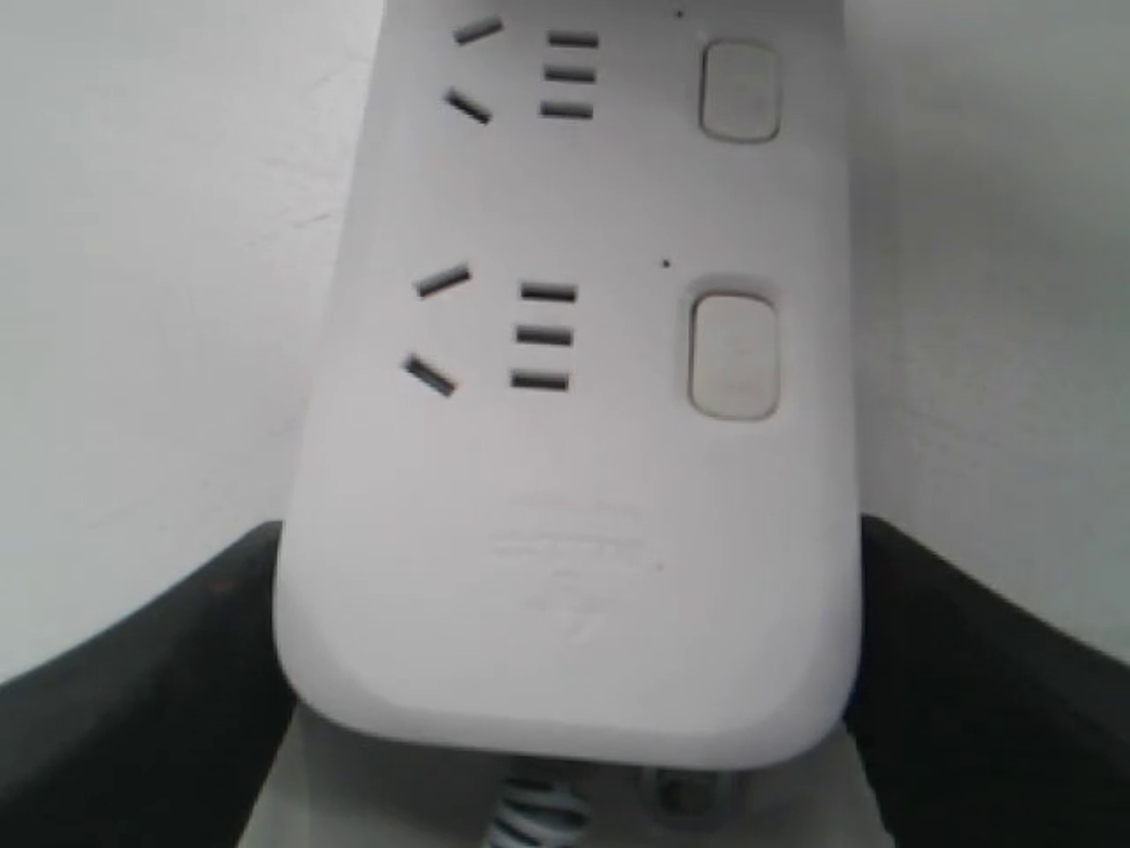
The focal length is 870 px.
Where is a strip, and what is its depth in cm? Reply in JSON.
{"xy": [565, 529], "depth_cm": 9.8}
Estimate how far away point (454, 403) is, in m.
0.103
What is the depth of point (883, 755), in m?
0.107
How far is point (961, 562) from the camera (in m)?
0.136
